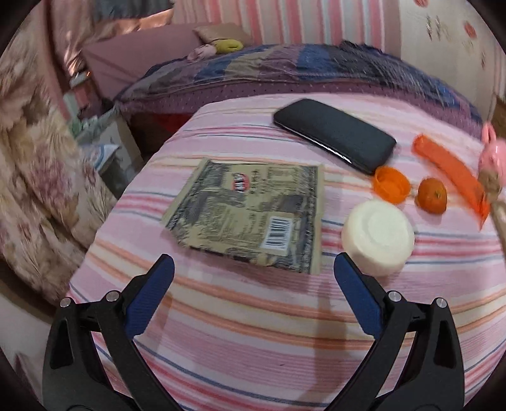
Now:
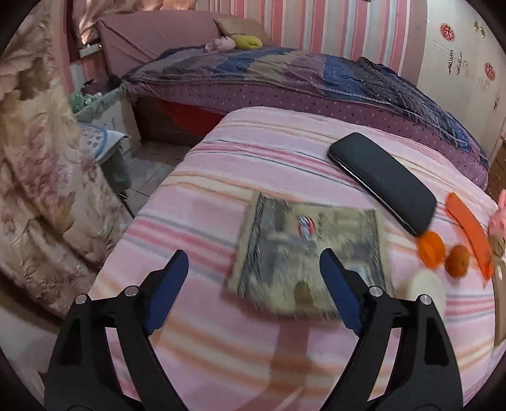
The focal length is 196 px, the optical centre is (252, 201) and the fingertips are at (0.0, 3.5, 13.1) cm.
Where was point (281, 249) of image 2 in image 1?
[211, 198]
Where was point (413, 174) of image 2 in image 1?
[366, 123]
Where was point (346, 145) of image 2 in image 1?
[290, 110]
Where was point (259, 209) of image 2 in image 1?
[205, 171]
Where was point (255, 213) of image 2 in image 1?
[200, 174]
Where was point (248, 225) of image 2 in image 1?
[190, 182]
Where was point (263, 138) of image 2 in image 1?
[220, 120]
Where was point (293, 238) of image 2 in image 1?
[225, 190]
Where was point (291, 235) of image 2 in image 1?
[224, 188]
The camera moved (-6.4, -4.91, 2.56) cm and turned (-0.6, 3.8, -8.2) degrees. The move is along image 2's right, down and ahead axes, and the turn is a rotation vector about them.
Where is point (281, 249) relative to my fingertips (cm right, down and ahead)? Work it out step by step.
Match in image 1: (211, 198)
Lens distortion: small
Without the rotation = (211, 198) rotated by (0.6, -3.8, 8.2) degrees = (198, 189)
Shift in x = 198 − 281 = -83 px
Pixels from centre = 198 − 252 = -54 px
Depth = (focal length × move right − pixels from centre × move ahead) ÷ shift = (196 × (-6.4) − (-54) × 2.56) ÷ (-83) = (-1254.4 − (-138.24)) ÷ (-83) = -1116.16 ÷ (-83) = 13.4 cm
Right of the camera = (x − centre x) × depth ÷ focal length = (281 − 252) × 13.4 ÷ 196 = 2.0 cm
Down from the camera = (y − centre y) × depth ÷ focal length = (249 − 201) × 13.4 ÷ 196 = 3.3 cm
Offset = (right, down, depth) − fingertips = (2.0, 3.3, 13.4) − (0.0, 3.5, 13.1) = (2.0, -0.2, 0.3) cm
Between the fingers? maybe
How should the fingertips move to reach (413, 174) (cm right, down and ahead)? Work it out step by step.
Match in image 1: (366, 123)
Lens distortion: too large to triangulate
Depth ≈ 19.0 cm
Right of the camera ≈ 20.9 cm
Down from the camera ≈ -3.4 cm
Offset = (right, down, depth) − fingertips = (20.9, -3.4, 19.0) − (0.0, 3.5, 13.1) = (20.9, -6.9, 5.9) cm
Between the fingers? no
